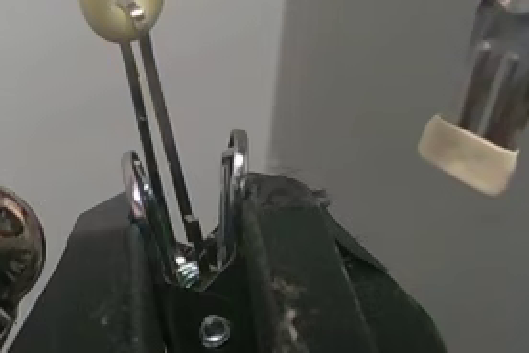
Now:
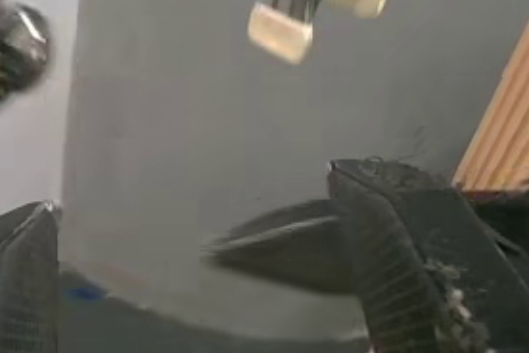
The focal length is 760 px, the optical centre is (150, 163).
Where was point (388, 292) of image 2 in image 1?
on the gripper
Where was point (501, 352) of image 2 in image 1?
on the gripper
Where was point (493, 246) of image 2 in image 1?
on the gripper
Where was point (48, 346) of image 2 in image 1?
on the gripper
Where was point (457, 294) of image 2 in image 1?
on the gripper
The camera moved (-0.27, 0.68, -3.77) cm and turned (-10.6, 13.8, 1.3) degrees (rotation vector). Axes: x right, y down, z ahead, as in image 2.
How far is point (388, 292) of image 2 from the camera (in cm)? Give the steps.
In image 1: it moves with the camera, so can't triangulate
Estimated depth ~ 8.4 cm
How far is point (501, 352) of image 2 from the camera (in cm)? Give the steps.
In image 1: it moves with the camera, so can't triangulate
Estimated depth ~ 6.5 cm
